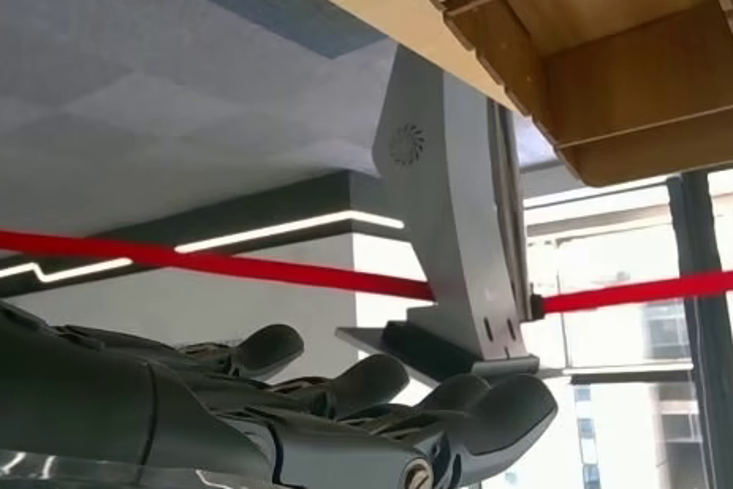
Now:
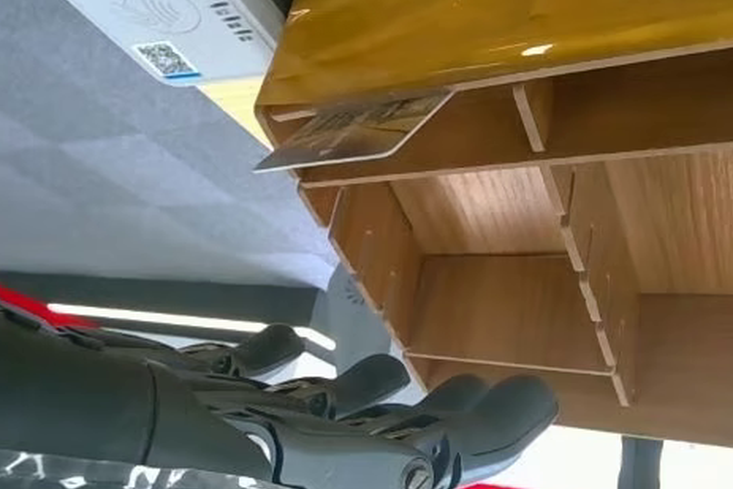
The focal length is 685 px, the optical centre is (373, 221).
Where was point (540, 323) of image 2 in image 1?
[679, 79]
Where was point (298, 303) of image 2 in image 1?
[334, 190]
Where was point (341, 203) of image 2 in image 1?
[478, 24]
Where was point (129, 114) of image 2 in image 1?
[119, 55]
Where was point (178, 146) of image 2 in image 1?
[175, 72]
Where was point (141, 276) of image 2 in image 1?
[177, 210]
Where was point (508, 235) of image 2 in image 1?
[626, 10]
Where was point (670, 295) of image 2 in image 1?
out of view
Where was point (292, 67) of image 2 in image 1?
out of view
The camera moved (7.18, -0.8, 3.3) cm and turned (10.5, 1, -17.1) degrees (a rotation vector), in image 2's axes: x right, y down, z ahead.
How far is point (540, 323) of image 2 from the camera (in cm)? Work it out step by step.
Match in image 1: (679, 79)
Lens distortion: small
Without the rotation = (679, 79) rotated by (-10.5, -1, 17.1) degrees = (672, 298)
Shift in x = 672 − 540 = 132 px
Pixels from centre = 672 − 373 = 299 px
Depth = (focal length × move right − pixels from centre × move ahead) / shift = (685 × 7.18 − 299 × 3.3) / 132 = (4918.3 − 986.7) / 132 = 3931.6 / 132 = 29.8 cm
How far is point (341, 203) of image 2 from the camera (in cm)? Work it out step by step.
Match in image 1: (478, 24)
Lens distortion: small
Without the rotation = (478, 24) rotated by (-10.5, -1, 17.1) degrees = (496, 189)
Shift in x = 496 − 341 = 155 px
Pixels from centre = 496 − 373 = 123 px
Depth = (focal length × move right − pixels from centre × move ahead) / shift = (685 × 7.18 − 123 × 3.3) / 155 = (4918.3 − 405.9) / 155 = 4512.4 / 155 = 29.1 cm
